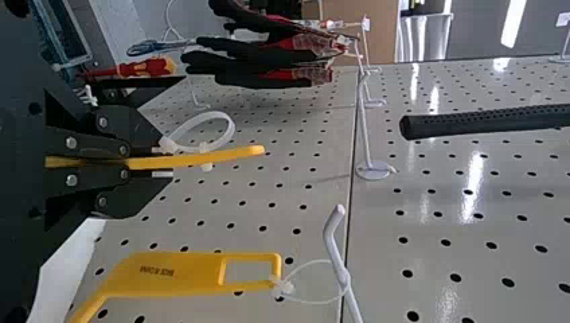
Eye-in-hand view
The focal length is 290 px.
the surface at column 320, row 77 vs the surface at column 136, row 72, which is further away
the surface at column 136, row 72

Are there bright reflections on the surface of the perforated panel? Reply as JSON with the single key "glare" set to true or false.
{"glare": true}

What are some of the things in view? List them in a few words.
Black-and-red gloves, yellow tools, screwdriver, black grip

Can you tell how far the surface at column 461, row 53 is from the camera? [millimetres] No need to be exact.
1887 mm

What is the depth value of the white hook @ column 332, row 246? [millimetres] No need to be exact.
117 mm

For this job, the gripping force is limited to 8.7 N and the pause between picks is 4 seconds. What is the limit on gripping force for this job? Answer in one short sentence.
The gripping force is limited to 8.7 N.

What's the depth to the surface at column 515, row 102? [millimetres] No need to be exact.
380 mm

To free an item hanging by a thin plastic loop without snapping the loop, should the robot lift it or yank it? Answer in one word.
Lift

